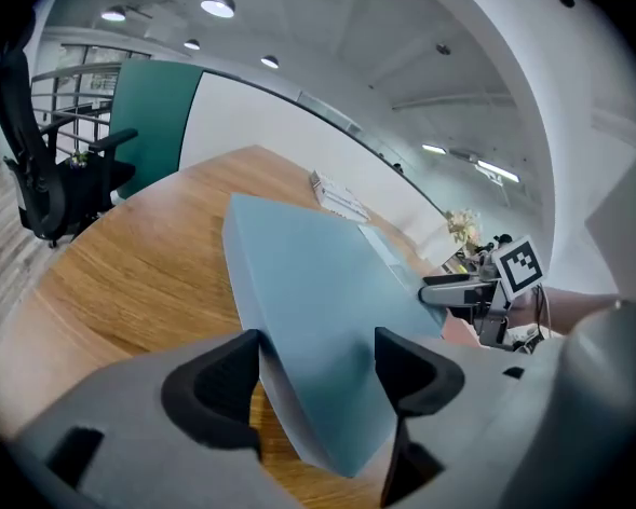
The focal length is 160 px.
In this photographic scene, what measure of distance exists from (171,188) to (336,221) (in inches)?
9.58

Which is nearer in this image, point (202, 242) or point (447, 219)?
point (202, 242)

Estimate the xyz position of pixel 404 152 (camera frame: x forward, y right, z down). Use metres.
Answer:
(4.890, 3.131, -3.671)

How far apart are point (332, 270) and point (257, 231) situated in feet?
0.21

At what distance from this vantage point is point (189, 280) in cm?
12.5

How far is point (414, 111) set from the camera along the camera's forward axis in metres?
3.47

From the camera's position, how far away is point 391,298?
0.450 feet

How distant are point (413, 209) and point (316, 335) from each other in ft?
3.03

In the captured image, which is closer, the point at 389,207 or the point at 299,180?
the point at 299,180

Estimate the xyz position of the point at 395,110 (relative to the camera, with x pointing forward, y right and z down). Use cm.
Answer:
(398.2, 258.5, -474.2)

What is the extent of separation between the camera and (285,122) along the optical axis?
53.0 cm

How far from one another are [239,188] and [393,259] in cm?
29.0

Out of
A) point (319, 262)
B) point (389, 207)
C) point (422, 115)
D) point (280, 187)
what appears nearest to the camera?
point (319, 262)

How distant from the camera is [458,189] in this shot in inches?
160.65

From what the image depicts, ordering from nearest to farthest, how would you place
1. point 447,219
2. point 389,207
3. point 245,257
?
point 245,257
point 447,219
point 389,207

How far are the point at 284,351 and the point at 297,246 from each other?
73 millimetres

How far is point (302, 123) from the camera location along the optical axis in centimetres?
53.7

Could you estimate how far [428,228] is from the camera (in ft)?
2.86

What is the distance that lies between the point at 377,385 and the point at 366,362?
16 mm

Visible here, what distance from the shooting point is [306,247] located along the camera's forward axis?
0.12 meters

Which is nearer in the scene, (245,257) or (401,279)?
(245,257)

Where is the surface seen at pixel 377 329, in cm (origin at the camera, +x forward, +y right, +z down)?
(8.7, 3.4, 4.4)

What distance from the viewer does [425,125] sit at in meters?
3.73
